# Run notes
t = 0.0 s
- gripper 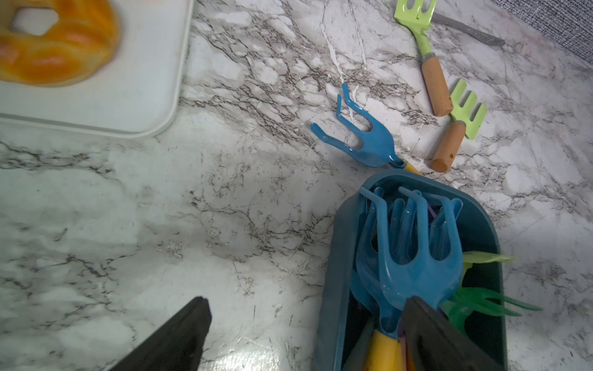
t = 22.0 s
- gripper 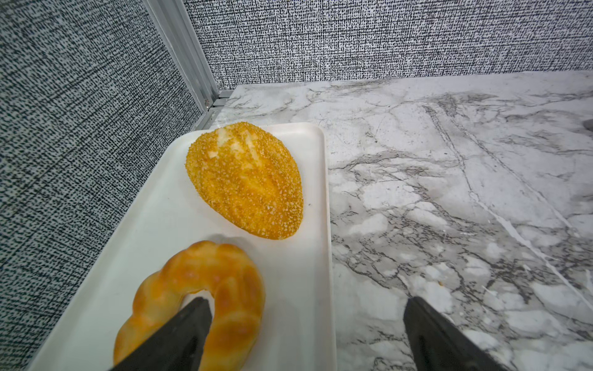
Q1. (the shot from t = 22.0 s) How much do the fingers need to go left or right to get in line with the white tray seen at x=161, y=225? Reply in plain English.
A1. Taken left-right from the claw, the white tray seen at x=161, y=225 is located 150mm to the left.

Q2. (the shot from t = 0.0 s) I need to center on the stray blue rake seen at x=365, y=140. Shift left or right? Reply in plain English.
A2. The lateral correction needed for the stray blue rake seen at x=365, y=140 is to the right.

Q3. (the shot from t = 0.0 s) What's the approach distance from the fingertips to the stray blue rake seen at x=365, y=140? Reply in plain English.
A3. Along the gripper's pointing direction, the stray blue rake seen at x=365, y=140 lies ahead of the fingertips by 176mm.

